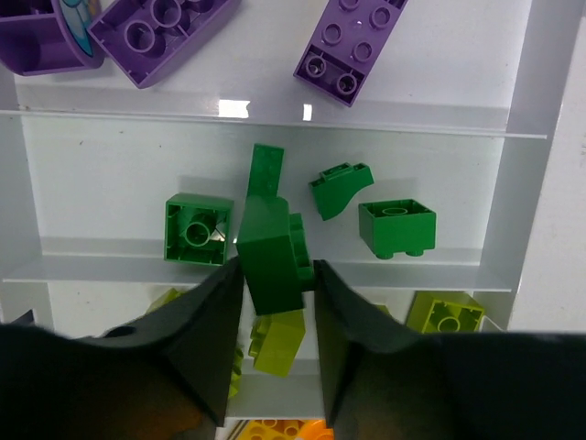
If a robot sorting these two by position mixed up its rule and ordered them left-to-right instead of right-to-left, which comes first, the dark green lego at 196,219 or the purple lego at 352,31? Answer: the dark green lego
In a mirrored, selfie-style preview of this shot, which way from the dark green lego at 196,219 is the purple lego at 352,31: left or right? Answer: left
